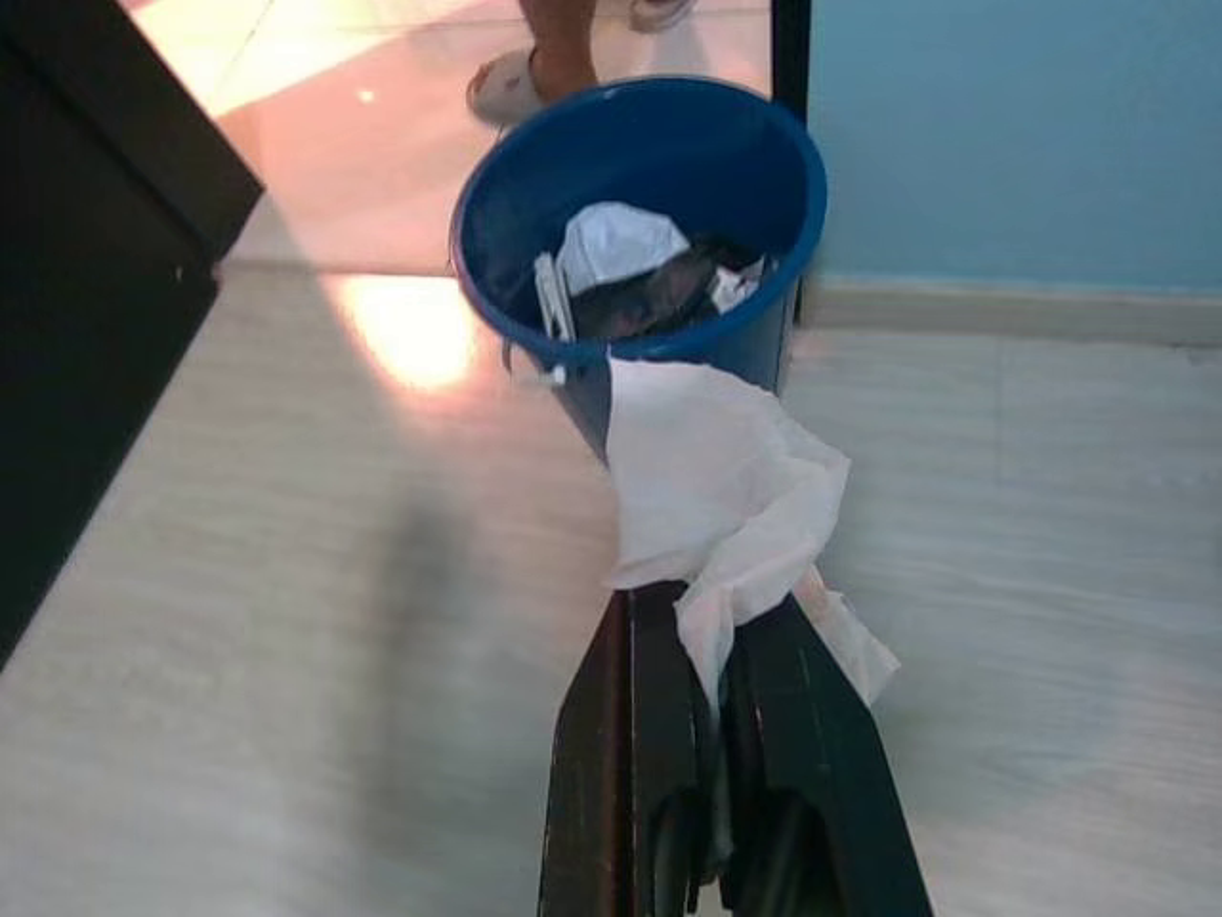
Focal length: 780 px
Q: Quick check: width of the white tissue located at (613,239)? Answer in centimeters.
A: 7 cm
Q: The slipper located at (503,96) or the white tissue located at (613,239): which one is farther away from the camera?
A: The slipper is the more distant one.
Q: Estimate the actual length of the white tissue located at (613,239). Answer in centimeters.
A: That's around 11 cm.
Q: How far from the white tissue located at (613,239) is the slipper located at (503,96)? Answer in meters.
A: Around 0.45 m.
